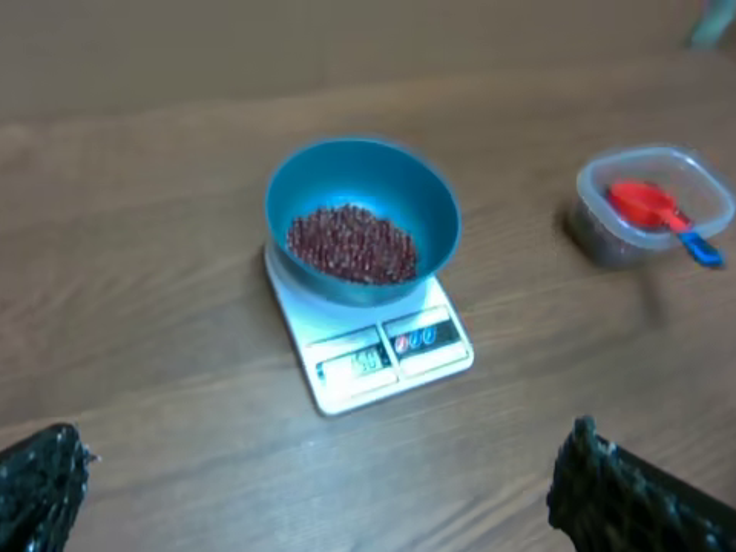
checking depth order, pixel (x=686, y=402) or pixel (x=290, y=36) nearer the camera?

Pixel (x=686, y=402).

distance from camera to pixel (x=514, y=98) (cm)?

Approximately 73.8 centimetres.

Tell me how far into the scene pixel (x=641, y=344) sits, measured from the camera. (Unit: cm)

Approximately 52.7 centimetres.

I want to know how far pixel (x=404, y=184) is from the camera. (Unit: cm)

Approximately 48.6 centimetres.

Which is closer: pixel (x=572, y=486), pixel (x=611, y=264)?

Pixel (x=572, y=486).

